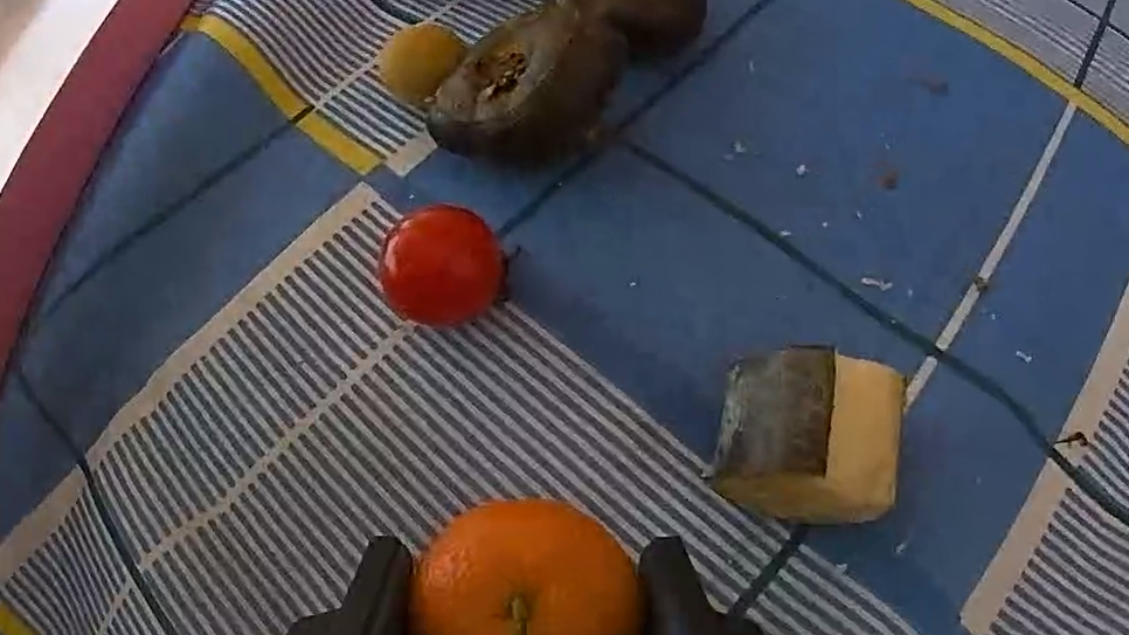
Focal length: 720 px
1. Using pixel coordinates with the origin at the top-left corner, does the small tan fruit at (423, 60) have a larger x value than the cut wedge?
no
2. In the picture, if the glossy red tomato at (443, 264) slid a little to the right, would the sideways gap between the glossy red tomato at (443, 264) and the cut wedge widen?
no
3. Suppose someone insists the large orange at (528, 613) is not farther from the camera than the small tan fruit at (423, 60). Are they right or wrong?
right
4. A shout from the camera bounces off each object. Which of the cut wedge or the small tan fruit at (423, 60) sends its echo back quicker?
the cut wedge
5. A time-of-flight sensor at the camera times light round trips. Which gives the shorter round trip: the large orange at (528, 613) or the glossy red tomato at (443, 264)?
the large orange
